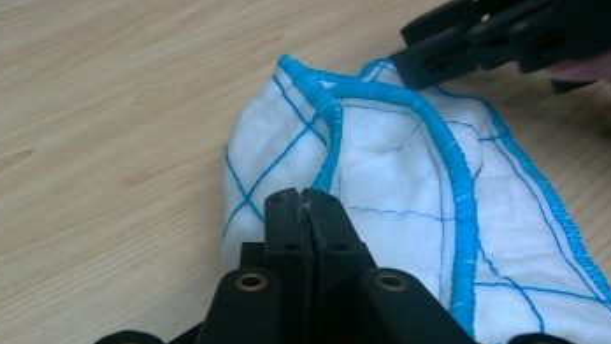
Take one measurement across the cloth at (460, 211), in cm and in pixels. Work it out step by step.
Physical size: about 16.8 cm
Edges: (232, 138), (585, 251)
Apparent size = sqrt((585 - 232)^2 + (251 - 138)^2) = 371 px
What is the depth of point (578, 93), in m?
0.227
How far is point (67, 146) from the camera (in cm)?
21.6
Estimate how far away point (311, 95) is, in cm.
16.6
